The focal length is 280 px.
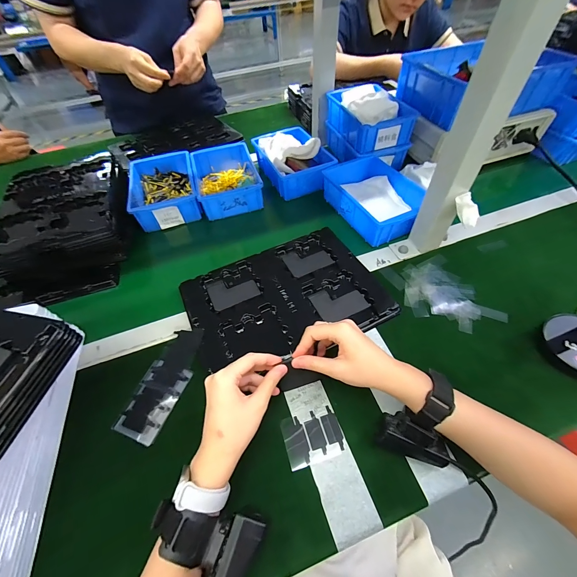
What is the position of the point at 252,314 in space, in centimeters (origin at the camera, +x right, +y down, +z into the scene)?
(-5.6, 4.0, 42.8)

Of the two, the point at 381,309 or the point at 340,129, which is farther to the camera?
the point at 340,129

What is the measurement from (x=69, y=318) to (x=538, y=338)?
79.3 centimetres

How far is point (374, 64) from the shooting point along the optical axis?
0.841 meters

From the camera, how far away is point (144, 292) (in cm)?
63.0

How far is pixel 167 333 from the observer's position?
0.437 m

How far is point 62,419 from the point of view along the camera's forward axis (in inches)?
14.39

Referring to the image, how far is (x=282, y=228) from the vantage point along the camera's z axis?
0.667 metres

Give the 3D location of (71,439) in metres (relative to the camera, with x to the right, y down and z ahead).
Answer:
(-0.280, 0.195, 0.356)

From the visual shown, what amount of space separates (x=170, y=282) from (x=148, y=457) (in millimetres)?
395

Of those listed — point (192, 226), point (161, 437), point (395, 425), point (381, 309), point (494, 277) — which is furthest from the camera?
point (192, 226)

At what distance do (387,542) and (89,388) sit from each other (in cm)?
48.4

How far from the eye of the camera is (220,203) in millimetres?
573

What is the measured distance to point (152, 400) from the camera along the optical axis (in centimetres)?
38.1

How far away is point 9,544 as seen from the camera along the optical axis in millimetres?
272

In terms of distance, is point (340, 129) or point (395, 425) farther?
point (340, 129)

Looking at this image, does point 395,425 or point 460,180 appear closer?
point 395,425

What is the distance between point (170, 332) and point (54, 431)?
0.179 metres

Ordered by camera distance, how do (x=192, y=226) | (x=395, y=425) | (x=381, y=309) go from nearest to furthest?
(x=395, y=425) < (x=381, y=309) < (x=192, y=226)

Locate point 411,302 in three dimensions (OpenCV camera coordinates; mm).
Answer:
(200, 22, 448)

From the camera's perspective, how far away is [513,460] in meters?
0.278

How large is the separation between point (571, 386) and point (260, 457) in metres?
0.416

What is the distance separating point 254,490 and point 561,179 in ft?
2.805
